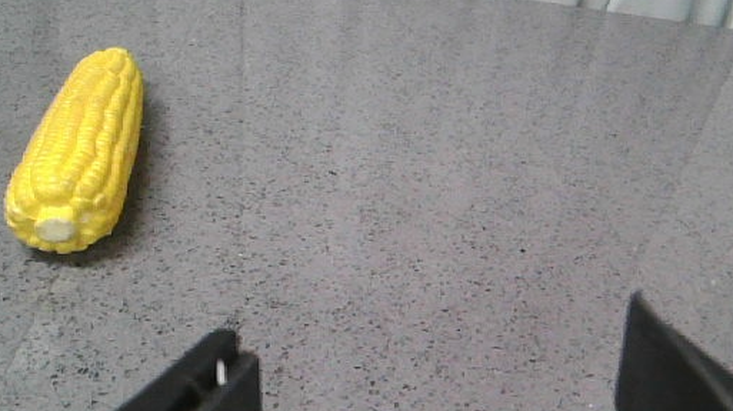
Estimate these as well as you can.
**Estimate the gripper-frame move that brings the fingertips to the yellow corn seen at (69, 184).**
left 164 mm; down 43 mm; forward 201 mm

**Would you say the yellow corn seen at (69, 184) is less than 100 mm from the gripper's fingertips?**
no

